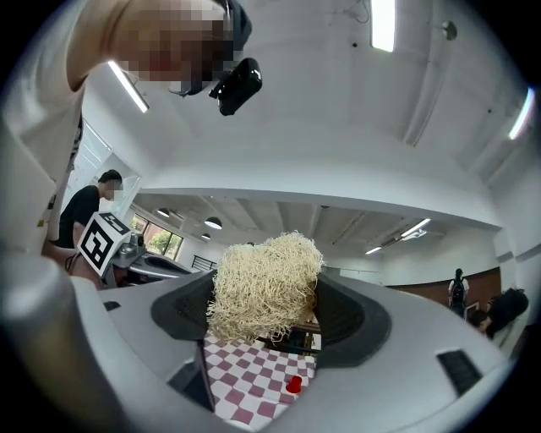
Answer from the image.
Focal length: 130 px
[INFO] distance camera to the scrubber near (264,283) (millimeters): 71
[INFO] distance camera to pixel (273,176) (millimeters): 1514
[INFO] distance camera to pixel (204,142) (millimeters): 2415
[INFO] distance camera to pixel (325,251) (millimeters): 6062
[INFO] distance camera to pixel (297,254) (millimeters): 87
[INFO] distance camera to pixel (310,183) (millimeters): 1345
